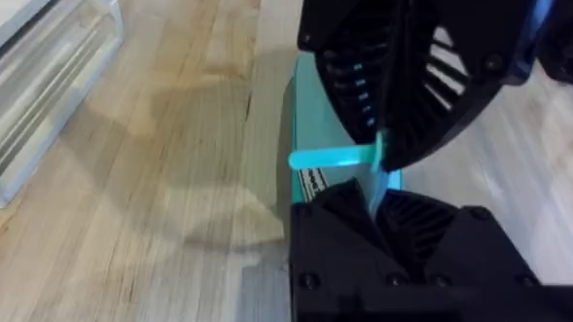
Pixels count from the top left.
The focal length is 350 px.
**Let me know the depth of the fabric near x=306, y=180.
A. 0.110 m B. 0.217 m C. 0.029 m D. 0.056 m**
B

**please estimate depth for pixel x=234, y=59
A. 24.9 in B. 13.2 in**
B

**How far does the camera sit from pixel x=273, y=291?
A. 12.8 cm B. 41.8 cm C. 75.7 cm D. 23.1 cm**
D

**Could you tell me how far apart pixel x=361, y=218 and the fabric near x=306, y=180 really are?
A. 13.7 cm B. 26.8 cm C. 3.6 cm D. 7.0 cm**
D

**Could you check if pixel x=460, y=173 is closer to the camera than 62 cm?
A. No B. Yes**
B

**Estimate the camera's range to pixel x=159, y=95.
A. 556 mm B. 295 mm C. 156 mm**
B

